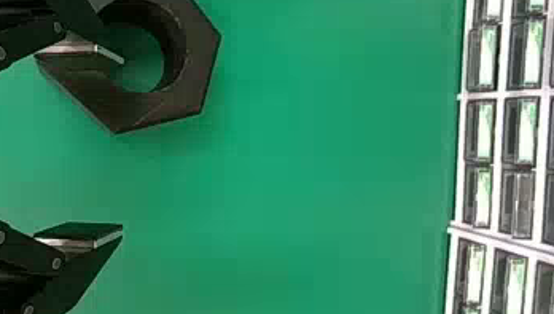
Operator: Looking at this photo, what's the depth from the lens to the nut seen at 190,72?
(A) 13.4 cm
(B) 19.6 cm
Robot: (B) 19.6 cm
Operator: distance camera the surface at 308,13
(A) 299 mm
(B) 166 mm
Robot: (A) 299 mm
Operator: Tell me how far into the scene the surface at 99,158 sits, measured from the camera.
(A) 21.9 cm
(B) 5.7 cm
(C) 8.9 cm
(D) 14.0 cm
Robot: (A) 21.9 cm
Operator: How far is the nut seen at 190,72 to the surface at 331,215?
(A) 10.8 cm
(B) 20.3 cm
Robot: (B) 20.3 cm
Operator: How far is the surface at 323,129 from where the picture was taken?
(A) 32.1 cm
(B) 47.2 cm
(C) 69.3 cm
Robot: (A) 32.1 cm
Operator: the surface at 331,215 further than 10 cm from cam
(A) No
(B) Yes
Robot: (B) Yes
